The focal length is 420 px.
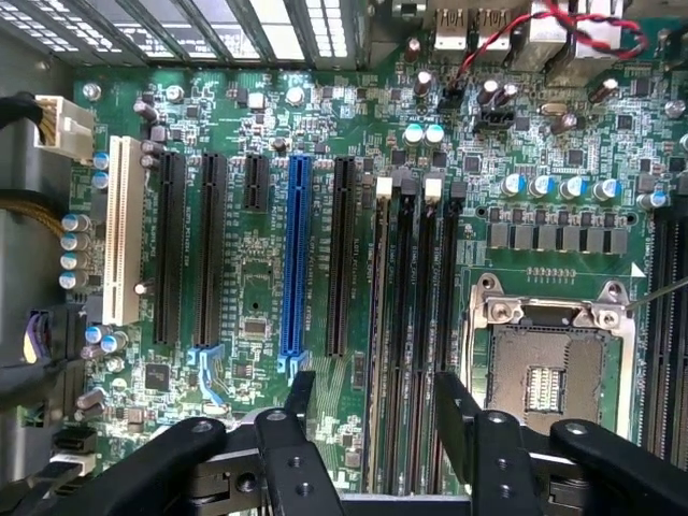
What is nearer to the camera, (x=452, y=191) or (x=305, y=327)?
(x=452, y=191)

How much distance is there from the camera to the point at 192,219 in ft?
0.665

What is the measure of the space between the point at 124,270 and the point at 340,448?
130 millimetres

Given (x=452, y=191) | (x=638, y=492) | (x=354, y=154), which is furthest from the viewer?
(x=354, y=154)

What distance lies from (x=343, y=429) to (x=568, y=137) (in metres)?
0.170

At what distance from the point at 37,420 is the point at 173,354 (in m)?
0.060

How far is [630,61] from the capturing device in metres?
0.188

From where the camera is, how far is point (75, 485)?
200 millimetres

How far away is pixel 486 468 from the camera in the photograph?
0.270 ft

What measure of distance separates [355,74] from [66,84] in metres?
0.141

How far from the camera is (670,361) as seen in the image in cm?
18.8

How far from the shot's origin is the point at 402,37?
0.193 metres

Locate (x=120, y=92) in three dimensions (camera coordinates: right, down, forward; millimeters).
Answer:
(-108, -83, 204)

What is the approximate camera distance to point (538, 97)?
0.627 feet

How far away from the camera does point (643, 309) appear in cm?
18.9

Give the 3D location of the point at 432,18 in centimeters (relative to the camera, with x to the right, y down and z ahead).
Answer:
(3.9, -10.6, 18.2)

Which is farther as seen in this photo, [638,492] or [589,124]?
[589,124]

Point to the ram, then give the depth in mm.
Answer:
(380, 313), 194 mm

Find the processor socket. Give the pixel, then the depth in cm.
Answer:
(548, 376), 19.1 cm
